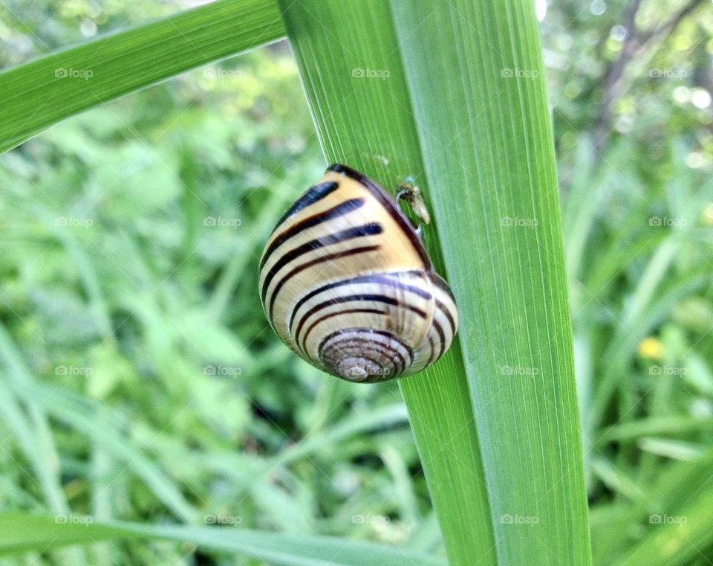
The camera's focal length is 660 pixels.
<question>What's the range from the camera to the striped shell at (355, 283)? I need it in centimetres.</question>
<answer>6.4 cm, roughly.</answer>
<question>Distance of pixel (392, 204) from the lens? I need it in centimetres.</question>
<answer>6.3 cm or so.</answer>
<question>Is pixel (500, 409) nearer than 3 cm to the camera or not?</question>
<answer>no</answer>
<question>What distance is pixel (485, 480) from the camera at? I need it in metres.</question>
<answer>About 0.065 m from the camera.</answer>
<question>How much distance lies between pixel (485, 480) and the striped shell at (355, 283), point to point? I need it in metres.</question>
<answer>I get 0.023 m.</answer>
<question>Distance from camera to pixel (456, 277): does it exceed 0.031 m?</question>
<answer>yes</answer>
